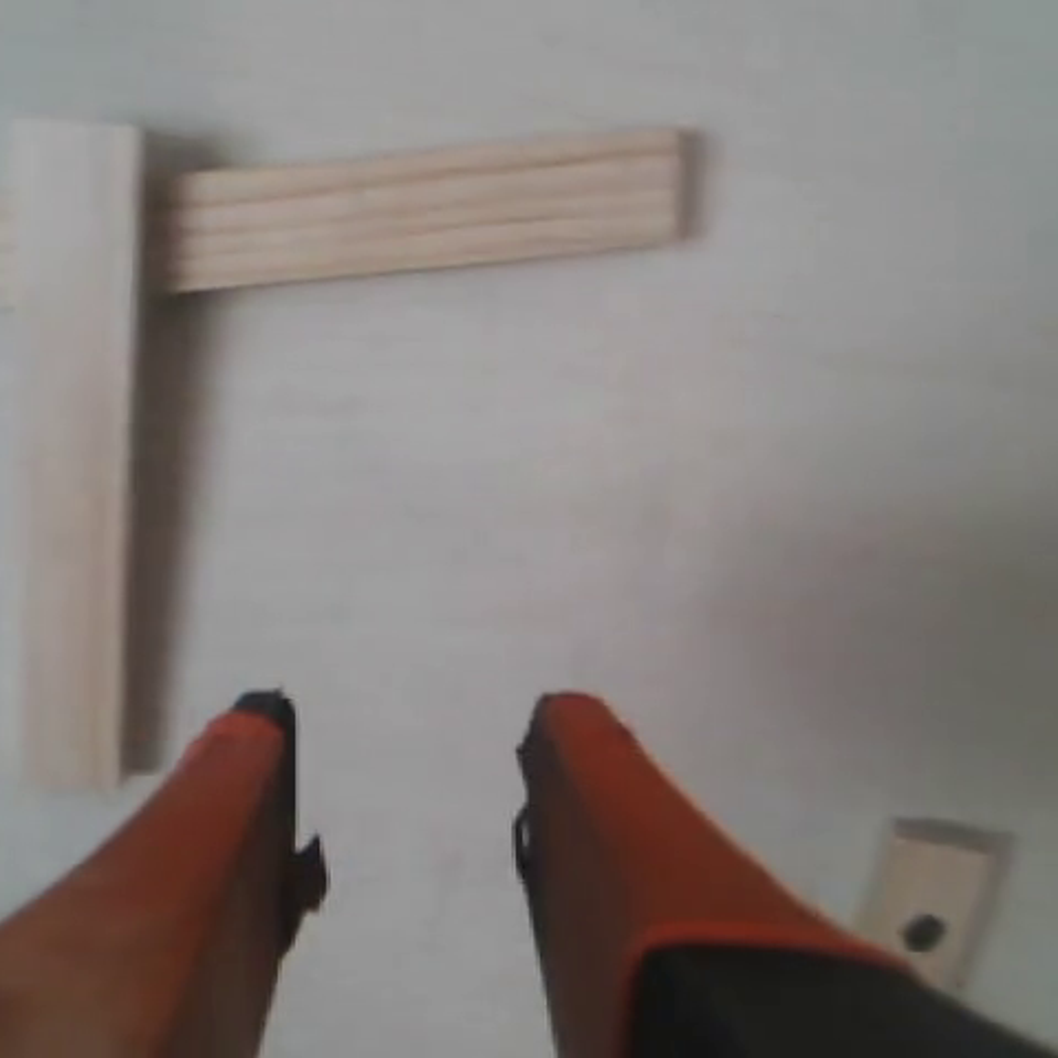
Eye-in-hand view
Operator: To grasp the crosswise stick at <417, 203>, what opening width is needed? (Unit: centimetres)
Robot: 1.8
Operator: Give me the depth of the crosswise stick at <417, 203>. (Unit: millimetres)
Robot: 170
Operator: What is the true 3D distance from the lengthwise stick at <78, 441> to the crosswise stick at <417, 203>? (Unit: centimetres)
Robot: 6.5
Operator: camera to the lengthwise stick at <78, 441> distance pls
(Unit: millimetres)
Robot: 169
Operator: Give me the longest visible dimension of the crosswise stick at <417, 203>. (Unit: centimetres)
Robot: 8.4
